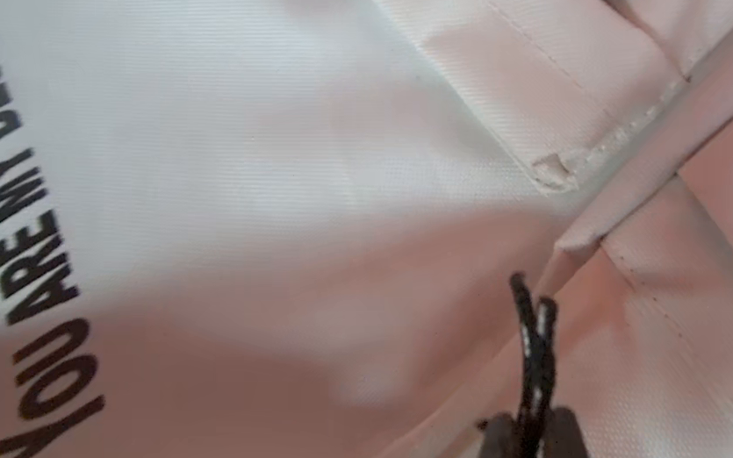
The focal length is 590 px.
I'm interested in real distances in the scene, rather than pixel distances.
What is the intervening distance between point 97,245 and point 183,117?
0.138 feet

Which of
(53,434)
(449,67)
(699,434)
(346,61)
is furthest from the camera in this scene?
(53,434)

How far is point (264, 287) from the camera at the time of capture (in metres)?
0.184

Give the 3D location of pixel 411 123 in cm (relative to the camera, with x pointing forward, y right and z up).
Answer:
(16.5, 1.3, 2.7)

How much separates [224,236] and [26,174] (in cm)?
7.4

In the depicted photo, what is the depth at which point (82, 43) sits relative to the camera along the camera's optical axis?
0.222m

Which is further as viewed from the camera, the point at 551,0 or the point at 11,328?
the point at 11,328

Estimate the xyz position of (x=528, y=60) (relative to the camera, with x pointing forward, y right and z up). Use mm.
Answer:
(139, 40, 39)

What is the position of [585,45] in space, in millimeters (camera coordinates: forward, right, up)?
(132, 52, 41)

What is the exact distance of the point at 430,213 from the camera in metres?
0.162

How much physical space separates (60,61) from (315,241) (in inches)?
4.43

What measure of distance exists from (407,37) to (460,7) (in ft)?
0.052

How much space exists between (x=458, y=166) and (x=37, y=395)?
13.0 centimetres

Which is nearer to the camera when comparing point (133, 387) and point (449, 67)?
point (449, 67)

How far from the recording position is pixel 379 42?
6.69 inches

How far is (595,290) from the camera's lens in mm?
131

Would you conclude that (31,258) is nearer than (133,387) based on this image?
No

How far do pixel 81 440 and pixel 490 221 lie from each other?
0.120 meters

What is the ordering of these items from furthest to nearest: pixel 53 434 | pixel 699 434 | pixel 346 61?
pixel 53 434
pixel 346 61
pixel 699 434

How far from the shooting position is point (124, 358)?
0.648 ft

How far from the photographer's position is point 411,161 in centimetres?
16.4

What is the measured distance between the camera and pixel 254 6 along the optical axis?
19.0cm

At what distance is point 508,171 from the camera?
152 mm
